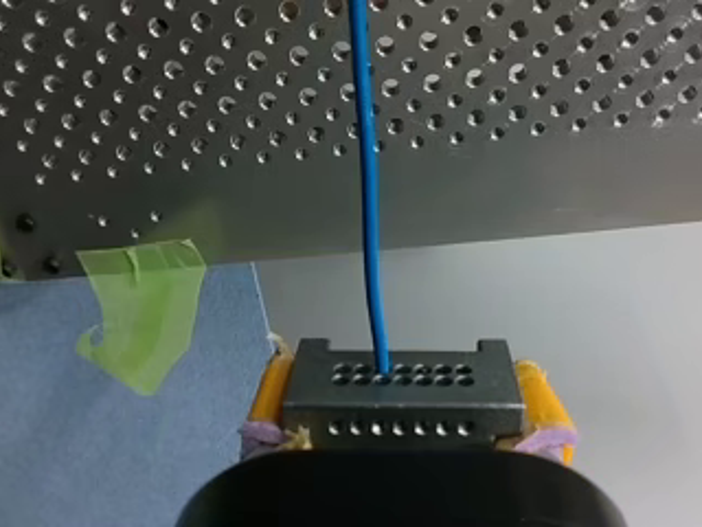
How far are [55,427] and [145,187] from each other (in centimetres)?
26.3

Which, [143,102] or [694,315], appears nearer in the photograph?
[143,102]

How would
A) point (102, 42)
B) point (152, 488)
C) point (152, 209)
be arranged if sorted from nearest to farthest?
point (102, 42), point (152, 209), point (152, 488)

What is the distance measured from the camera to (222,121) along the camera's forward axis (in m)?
0.336

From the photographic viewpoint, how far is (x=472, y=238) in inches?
14.69

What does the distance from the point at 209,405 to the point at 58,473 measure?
5.41 inches

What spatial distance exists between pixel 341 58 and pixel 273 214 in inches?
3.85

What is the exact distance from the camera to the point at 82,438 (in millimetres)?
533

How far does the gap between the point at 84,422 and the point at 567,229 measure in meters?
0.393

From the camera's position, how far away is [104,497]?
0.555 meters

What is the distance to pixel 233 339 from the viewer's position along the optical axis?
1.653 feet

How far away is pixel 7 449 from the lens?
0.534m

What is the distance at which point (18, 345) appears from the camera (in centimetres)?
50.2

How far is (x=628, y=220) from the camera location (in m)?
0.358

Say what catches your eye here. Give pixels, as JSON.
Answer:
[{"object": "black connector", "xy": [402, 378]}]

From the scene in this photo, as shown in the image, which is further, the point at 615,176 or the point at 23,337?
the point at 23,337

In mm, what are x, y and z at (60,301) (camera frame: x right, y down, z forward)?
(-207, 28, 490)

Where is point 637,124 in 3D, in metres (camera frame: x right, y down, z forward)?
(0.142, -0.069, 0.322)
